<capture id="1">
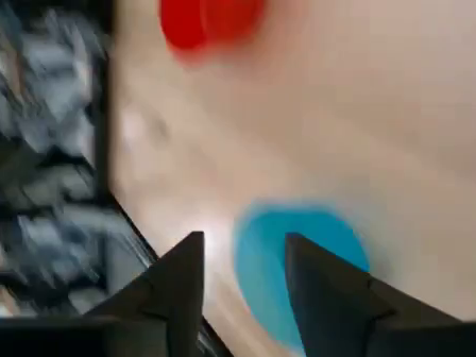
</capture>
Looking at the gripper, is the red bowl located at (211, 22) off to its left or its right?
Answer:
Left.
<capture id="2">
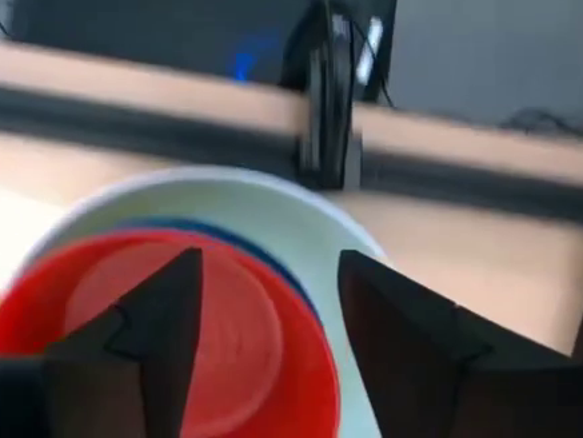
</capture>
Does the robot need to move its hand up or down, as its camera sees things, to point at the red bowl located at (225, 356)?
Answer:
Down.
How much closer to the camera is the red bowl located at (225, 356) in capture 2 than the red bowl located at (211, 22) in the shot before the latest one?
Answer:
183 mm.
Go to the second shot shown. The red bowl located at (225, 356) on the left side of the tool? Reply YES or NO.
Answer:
YES.
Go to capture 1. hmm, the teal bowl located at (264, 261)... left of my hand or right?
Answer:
Right.
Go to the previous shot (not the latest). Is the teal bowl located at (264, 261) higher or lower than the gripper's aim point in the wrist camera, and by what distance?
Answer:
Down 110 mm.
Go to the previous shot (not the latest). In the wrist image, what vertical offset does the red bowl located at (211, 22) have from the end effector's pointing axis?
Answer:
Up 94 mm.
